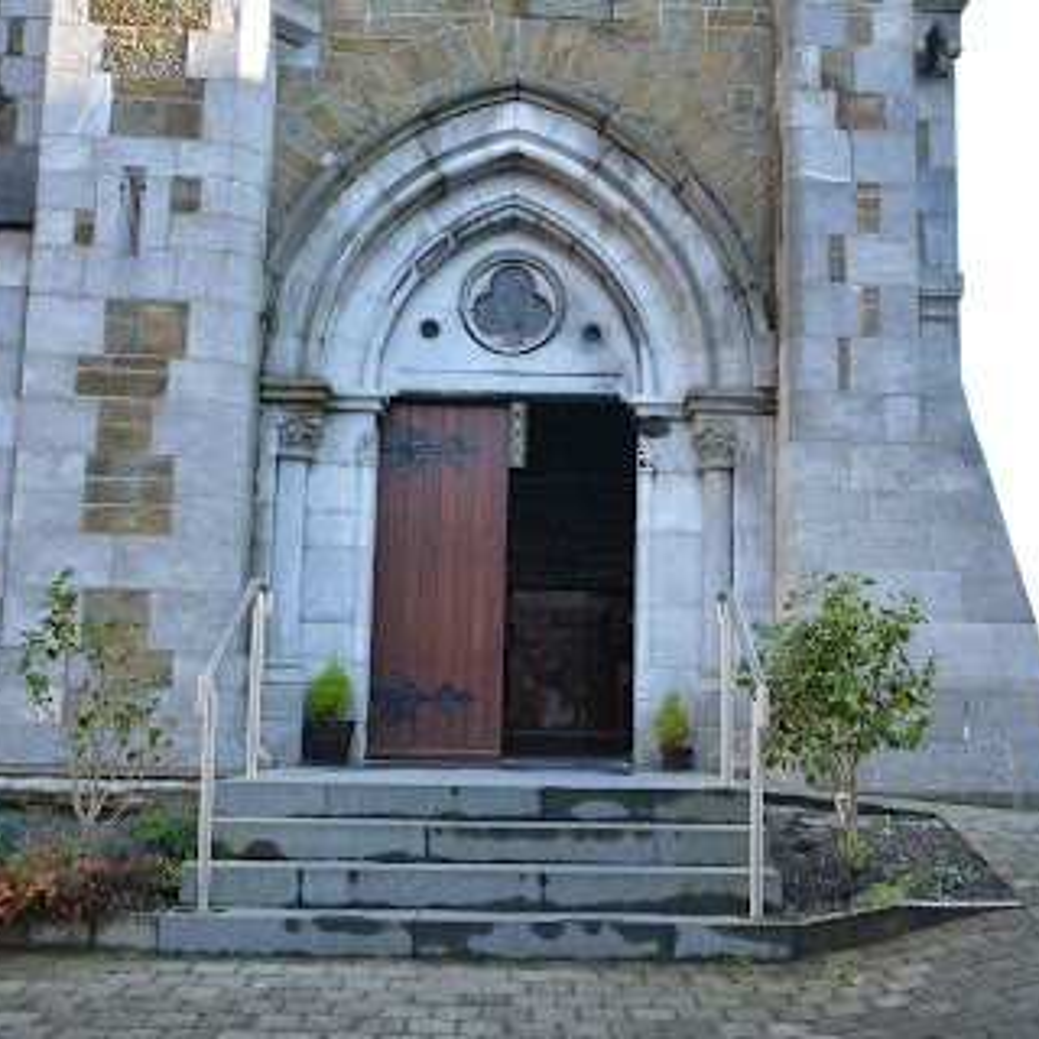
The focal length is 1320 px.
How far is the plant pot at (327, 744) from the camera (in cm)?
786.3
